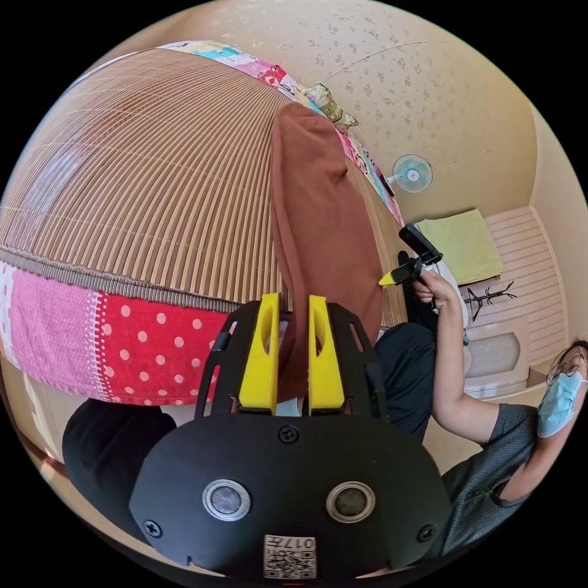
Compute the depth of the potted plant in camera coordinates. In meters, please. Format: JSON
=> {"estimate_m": null}
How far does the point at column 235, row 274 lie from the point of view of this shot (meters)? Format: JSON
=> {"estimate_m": 0.181}
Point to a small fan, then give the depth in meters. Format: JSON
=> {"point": [412, 173], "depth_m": 1.160}
